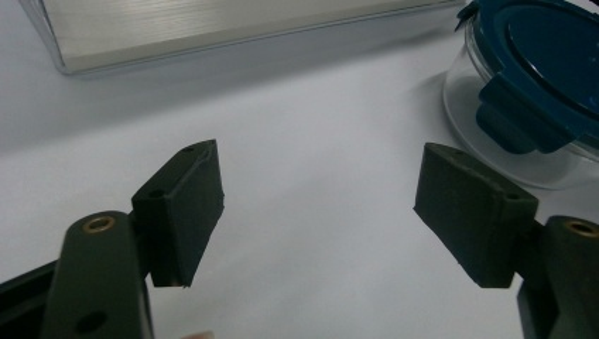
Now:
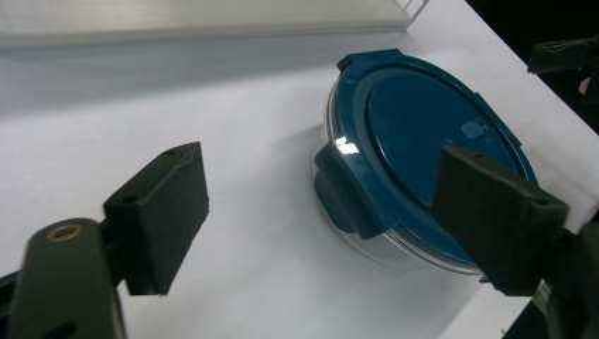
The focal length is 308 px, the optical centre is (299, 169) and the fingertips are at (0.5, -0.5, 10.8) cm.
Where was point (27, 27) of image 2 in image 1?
[91, 48]
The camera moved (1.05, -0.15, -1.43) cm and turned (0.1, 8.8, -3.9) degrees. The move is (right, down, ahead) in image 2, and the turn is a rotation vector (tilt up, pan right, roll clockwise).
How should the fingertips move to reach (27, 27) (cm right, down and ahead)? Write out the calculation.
Same point in image 1: (91, 48)
Lens distortion: small, but there's too little parallax to triangulate reliably
Depth by eye ≈ 18.0 cm
Right of the camera ≈ -16.1 cm
Down from the camera ≈ -8.4 cm
Offset = (right, down, depth) − fingertips = (-16.1, -8.4, 18.0) − (0.5, -0.5, 10.8) = (-16.6, -7.9, 7.2) cm
Between the fingers? no
